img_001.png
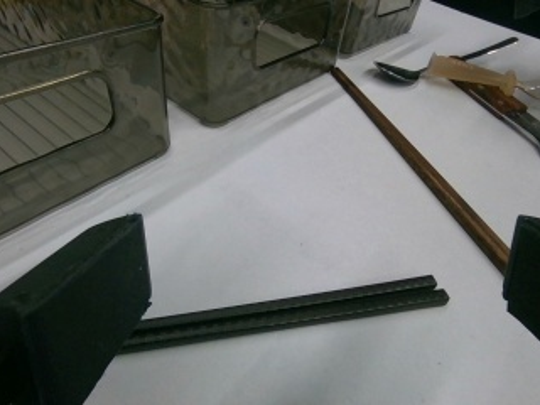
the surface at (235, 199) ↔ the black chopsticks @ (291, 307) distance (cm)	7.0
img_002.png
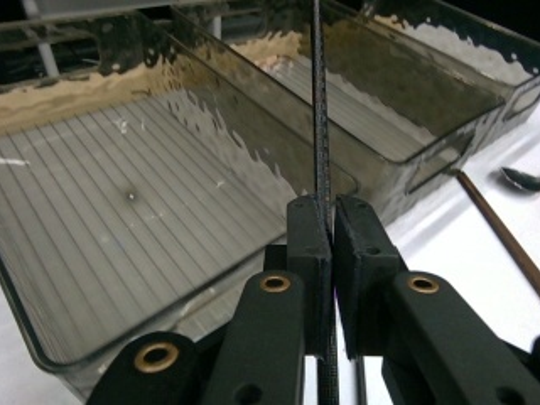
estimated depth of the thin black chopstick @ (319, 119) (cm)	13.9
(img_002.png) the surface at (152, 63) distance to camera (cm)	32.8
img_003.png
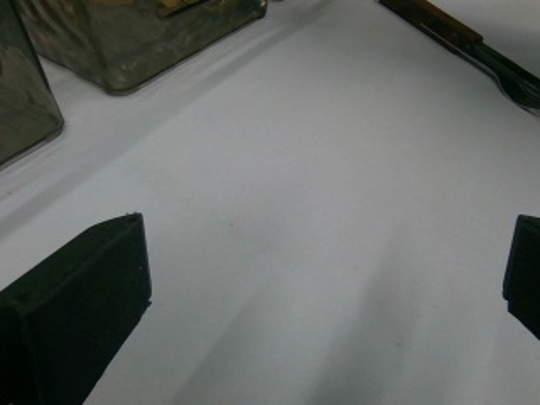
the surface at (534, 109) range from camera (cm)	23.1
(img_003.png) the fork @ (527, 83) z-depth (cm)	24.3
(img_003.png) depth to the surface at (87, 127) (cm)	18.7
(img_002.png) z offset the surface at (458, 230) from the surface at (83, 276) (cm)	5.8
